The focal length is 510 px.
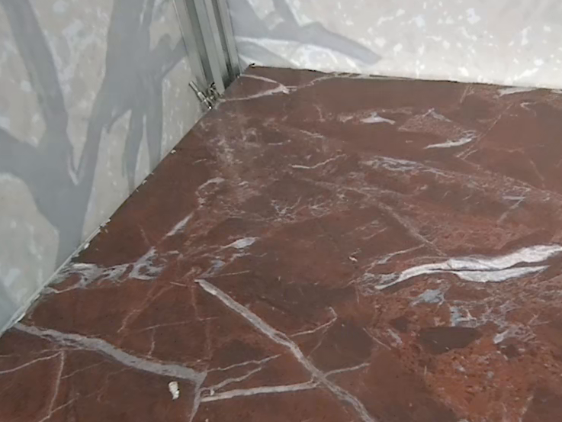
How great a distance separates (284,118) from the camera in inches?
15.41

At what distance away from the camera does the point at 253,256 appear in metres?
0.282

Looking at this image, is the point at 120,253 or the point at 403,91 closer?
the point at 120,253

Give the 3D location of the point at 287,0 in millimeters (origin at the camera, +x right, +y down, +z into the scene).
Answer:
(10, -162, 468)

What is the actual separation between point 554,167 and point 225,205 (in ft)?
0.660

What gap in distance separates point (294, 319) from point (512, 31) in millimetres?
297

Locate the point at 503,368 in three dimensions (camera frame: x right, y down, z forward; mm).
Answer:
(94, 62, 200)

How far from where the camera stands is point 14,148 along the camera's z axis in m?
0.349

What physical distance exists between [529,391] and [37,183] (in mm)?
318

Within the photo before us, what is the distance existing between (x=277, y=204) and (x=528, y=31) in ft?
0.807

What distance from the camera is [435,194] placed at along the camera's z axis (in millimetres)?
298

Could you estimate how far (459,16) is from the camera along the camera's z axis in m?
0.414

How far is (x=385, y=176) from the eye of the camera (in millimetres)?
319

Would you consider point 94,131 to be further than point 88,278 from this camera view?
Yes

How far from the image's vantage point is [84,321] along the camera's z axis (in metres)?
0.266

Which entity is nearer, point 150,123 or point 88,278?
point 88,278

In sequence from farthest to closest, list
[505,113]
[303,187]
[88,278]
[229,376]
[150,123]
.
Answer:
[150,123], [505,113], [303,187], [88,278], [229,376]

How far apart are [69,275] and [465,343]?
209 millimetres

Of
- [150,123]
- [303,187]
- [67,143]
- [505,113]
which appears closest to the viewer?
[303,187]

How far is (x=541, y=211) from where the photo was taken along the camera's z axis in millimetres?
271

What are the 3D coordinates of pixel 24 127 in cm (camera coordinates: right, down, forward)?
(-15.3, -4.4, 35.6)

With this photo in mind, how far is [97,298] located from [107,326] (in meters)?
0.021

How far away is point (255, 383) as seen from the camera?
219mm
